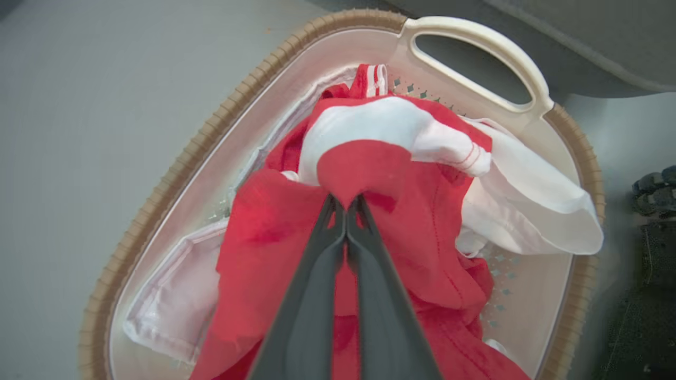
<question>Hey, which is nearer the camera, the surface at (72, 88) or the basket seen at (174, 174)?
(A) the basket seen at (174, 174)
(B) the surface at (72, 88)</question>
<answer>(A) the basket seen at (174, 174)</answer>
